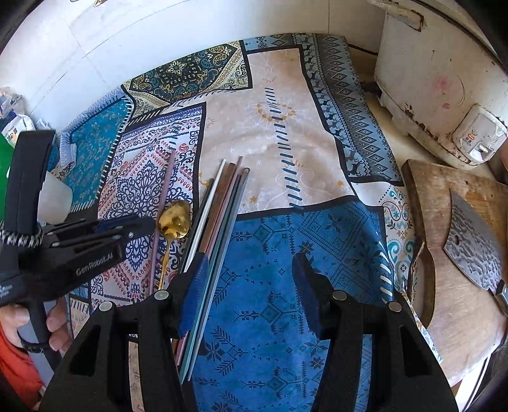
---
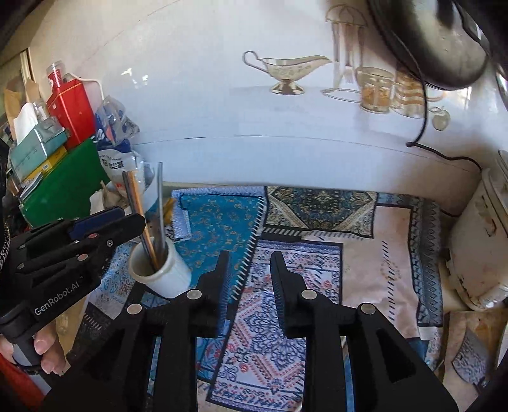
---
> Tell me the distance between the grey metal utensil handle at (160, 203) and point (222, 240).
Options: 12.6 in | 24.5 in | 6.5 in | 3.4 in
6.5 in
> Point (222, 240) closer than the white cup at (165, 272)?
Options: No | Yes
No
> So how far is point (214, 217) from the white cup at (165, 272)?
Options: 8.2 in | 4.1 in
8.2 in
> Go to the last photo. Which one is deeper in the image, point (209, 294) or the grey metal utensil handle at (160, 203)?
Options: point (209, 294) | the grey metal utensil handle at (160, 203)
the grey metal utensil handle at (160, 203)
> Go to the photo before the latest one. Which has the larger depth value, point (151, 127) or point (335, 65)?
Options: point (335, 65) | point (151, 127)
point (151, 127)
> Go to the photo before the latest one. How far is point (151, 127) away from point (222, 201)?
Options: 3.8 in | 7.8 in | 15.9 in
7.8 in
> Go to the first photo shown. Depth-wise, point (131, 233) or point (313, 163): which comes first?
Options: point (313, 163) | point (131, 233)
point (131, 233)
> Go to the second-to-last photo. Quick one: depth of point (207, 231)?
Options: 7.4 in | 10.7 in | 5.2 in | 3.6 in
7.4 in
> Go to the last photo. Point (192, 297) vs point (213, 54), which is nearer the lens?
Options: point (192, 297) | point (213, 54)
point (192, 297)
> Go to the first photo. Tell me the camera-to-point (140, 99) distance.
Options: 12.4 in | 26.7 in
12.4 in
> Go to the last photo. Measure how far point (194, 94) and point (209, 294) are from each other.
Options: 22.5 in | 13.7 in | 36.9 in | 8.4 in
13.7 in
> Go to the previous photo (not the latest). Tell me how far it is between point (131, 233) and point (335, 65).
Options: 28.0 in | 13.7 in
13.7 in
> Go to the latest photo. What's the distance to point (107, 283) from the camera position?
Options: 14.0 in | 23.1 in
14.0 in
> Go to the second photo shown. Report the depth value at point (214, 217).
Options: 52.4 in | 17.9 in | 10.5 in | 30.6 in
17.9 in
